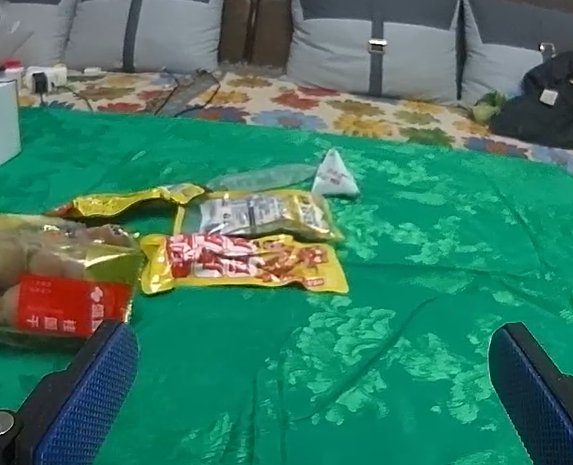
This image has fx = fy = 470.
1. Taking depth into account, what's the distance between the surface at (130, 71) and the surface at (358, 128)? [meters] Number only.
0.797
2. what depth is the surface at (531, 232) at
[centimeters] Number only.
48.3
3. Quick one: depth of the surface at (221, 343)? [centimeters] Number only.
30.3
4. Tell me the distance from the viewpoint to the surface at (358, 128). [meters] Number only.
1.048
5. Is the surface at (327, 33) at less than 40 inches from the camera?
No.
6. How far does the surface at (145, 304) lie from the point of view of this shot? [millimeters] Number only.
328
